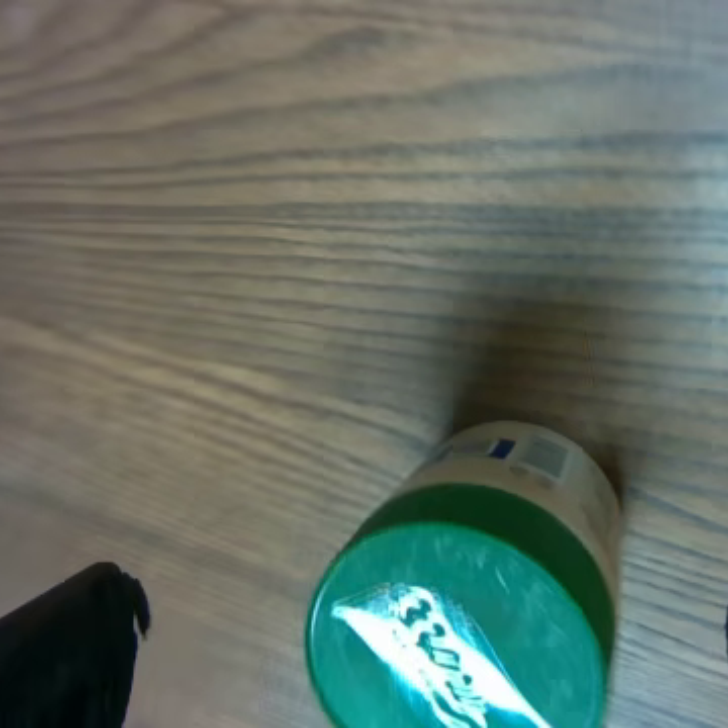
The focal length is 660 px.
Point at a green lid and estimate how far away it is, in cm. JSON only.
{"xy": [460, 635], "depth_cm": 12.8}
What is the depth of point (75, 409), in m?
0.256
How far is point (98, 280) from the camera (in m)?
0.243
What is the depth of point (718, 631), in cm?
20.2
